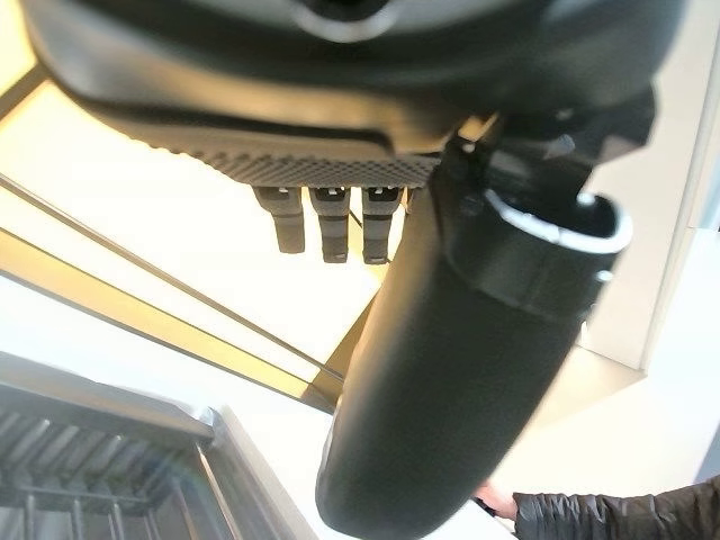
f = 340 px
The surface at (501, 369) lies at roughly 6.4 cm from the camera.
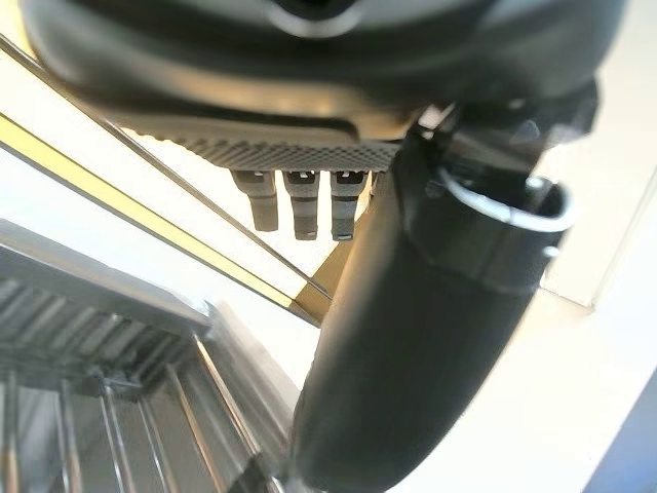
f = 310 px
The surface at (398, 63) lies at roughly 4.3 cm from the camera.
